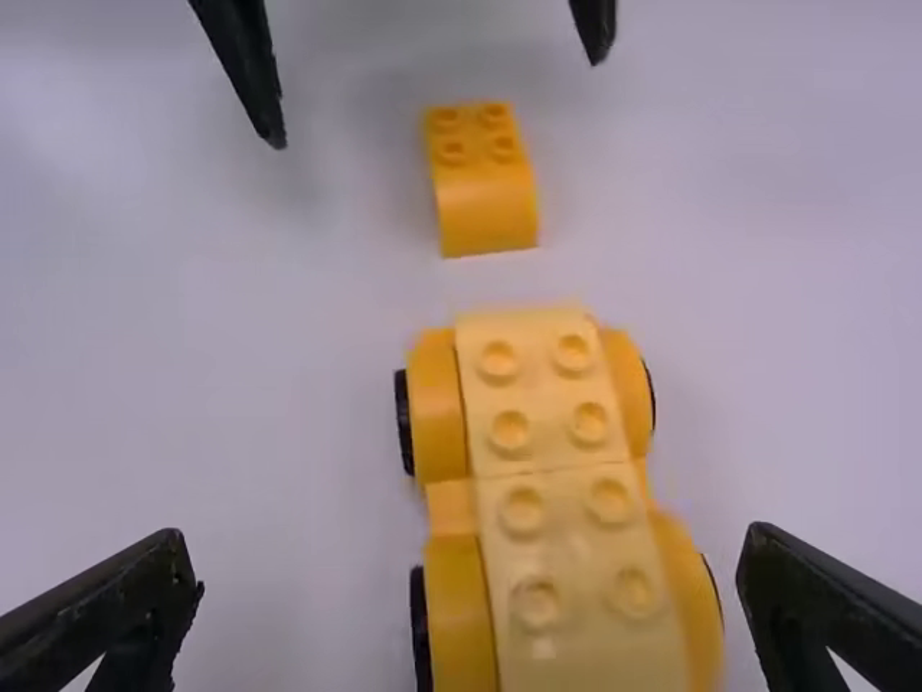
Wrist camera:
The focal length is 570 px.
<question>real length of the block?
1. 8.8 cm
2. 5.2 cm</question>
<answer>2</answer>
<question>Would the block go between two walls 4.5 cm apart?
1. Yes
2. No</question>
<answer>1</answer>
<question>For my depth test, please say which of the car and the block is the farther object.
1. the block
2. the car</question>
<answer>1</answer>
